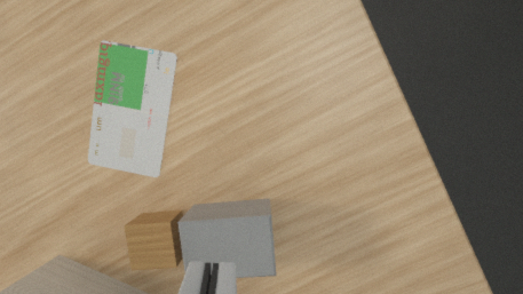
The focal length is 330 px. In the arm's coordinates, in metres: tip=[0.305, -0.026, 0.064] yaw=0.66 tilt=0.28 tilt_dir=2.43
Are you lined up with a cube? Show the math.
Cube: at (155, 240)
Where the gripper would land: (242, 195)
Offset right in the image: about -0.053 m
Offset up in the image: about -0.025 m
Image right, in the arm's axes = (cos(yaw), sin(yaw)) = (cos(0.66), sin(0.66)) = (0.790, 0.613)
Image up, in the arm's axes = (-sin(yaw), cos(yaw)) = (-0.613, 0.790)
Move = offset right * image right + offset up * image up = -0.053 * (0.790, 0.613) + (-0.025) * (-0.613, 0.790) = (-0.027, -0.052) m
Target = tip + move = (0.305, -0.026) + (-0.027, -0.052) = (0.278, -0.078) m
Distance to move = sqrt((-0.027)^2 + (-0.052)^2) = 0.059 m
Lined up (within 0.02 m)? 0.059 >= 0.02, so no
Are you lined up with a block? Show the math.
Block: at (230, 236)
Where the gripper would land: (242, 195)
Offset right in the image: about -0.003 m
Offset up in the image: about -0.014 m
Image right, in the arm's axes = (cos(yaw), sin(yaw)) = (cos(0.66), sin(0.66)) = (0.790, 0.613)
Image up, in the arm's axes = (-sin(yaw), cos(yaw)) = (-0.613, 0.790)
Move = offset right * image right + offset up * image up = -0.003 * (0.790, 0.613) + (-0.014) * (-0.613, 0.790) = (0.006, -0.013) m
Target = tip + move = (0.305, -0.026) + (0.006, -0.013) = (0.311, -0.039) m
Distance to move = sqrt(0.006^2 + (-0.013)^2) = 0.014 m
Lined up (within 0.02 m)? 0.014 < 0.02, so yes
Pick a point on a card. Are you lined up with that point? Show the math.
Card: at (131, 108)
Where the gripper would land: (242, 195)
Offset right in the image: about -0.079 m
Offset up in the image: about 0.060 m
Image right, in the arm's axes = (cos(yaw), sin(yaw)) = (cos(0.66), sin(0.66)) = (0.790, 0.613)
Image up, in the arm's axes = (-sin(yaw), cos(yaw)) = (-0.613, 0.790)
Move = offset right * image right + offset up * image up = -0.079 * (0.790, 0.613) + 0.060 * (-0.613, 0.790) = (-0.099, -0.001) m
Target = tip + move = (0.305, -0.026) + (-0.099, -0.001) = (0.206, -0.027) m
Distance to move = sqrt((-0.099)^2 + (-0.001)^2) = 0.099 m
Lined up (within 0.02 m)? 0.099 >= 0.02, so no
